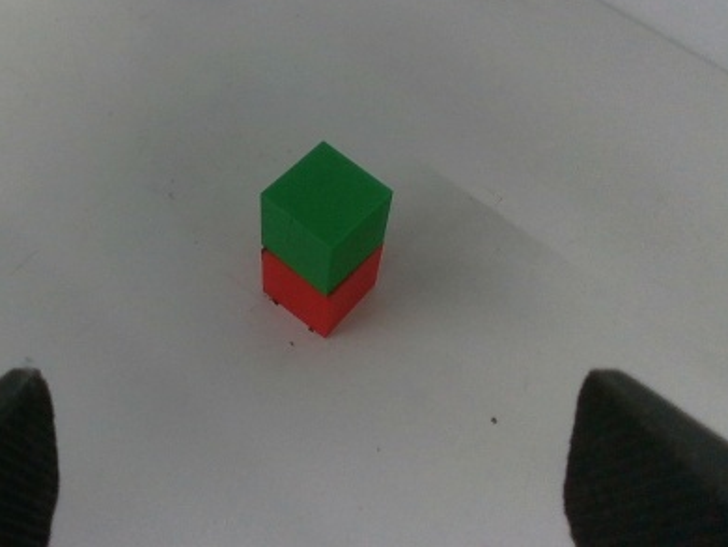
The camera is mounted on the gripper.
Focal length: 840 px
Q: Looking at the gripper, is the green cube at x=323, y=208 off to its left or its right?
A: right
